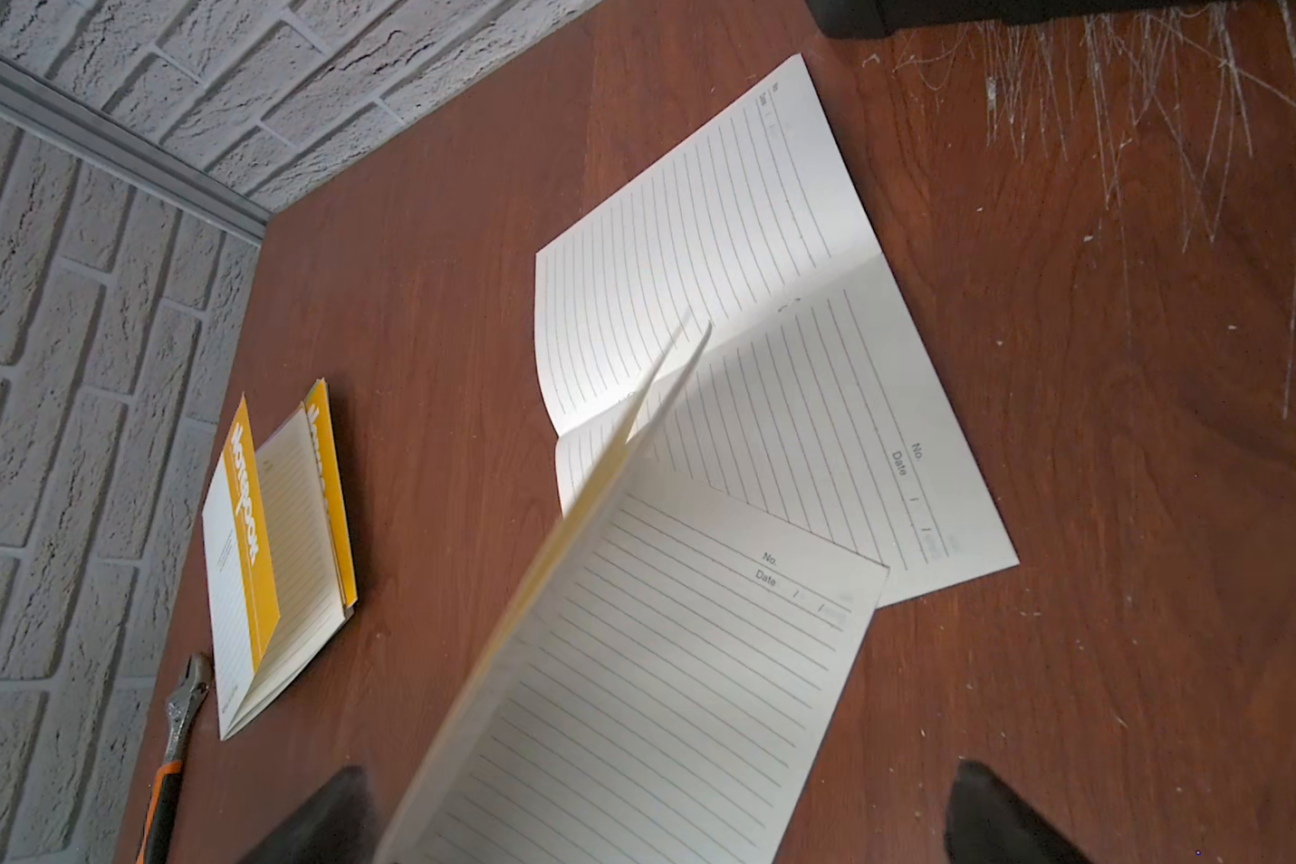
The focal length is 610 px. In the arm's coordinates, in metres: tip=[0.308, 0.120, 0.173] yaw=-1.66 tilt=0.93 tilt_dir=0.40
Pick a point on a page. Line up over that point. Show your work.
Page: pixel (600, 840)
Going straight down, the gripper lands at: (908, 733)
Offset right in the picture ≈ -0.144 m
Offset up in the picture ≈ -0.049 m
Picture right, in the arm's axes = (cos(yaw), sin(yaw)) = (cos(-1.66), sin(-1.66)) = (-0.089, -0.996)
Picture up, in the arm's axes = (-sin(yaw), cos(yaw)) = (0.996, -0.089)
Move = offset right × picture right + offset up × picture up = -0.144 × (-0.089, -0.996) + (-0.049) × (0.996, -0.089) = (-0.036, 0.148) m
Goal = tip + move = (0.308, 0.120) + (-0.036, 0.148) = (0.272, 0.268) m
Length of the move = √((-0.036)² + 0.148²) = 0.152 m
Already lined up (within 0.02 m)? 0.152 ≥ 0.02, so no
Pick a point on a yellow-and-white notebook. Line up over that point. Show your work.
Yellow-and-white notebook: pixel (262, 620)
Going straight down, the gripper lands at: (908, 733)
Offset right in the picture ≈ -0.402 m
Offset up in the picture ≈ 0.050 m
Picture right, in the arm's axes = (cos(yaw), sin(yaw)) = (cos(-1.66), sin(-1.66)) = (-0.089, -0.996)
Picture up, in the arm's axes = (-sin(yaw), cos(yaw)) = (0.996, -0.089)
Move = offset right × picture right + offset up × picture up = -0.402 × (-0.089, -0.996) + 0.050 × (0.996, -0.089) = (0.086, 0.396) m
Goal = tip + move = (0.308, 0.120) + (0.086, 0.396) = (0.394, 0.516) m
Length of the move = √(0.086² + 0.396²) = 0.405 m
Already lined up (within 0.02 m)? 0.405 ≥ 0.02, so no
